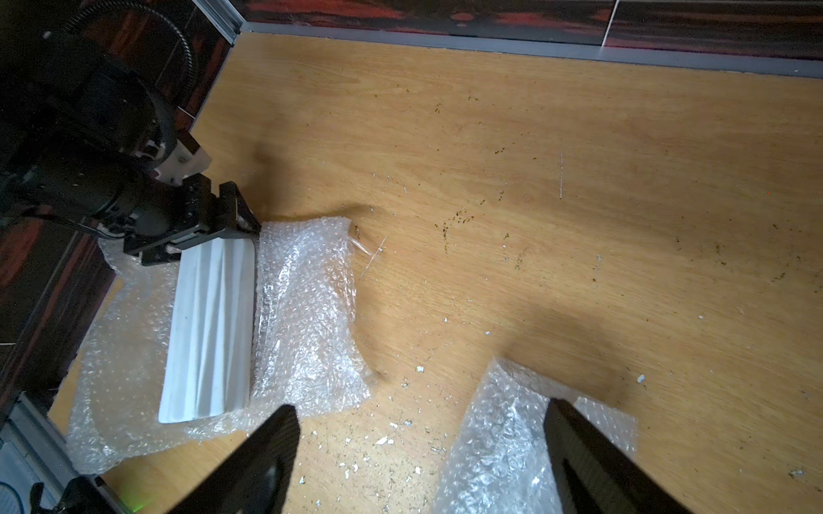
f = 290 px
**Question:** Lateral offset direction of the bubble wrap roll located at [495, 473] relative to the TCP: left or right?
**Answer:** right

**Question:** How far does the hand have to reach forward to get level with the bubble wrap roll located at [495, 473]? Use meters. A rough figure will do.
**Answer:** 0.05

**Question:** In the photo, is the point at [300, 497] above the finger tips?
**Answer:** no

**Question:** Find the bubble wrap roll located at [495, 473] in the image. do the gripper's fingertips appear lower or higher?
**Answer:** higher

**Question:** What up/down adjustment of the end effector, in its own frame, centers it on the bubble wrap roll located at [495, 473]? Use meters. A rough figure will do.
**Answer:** down 0.12

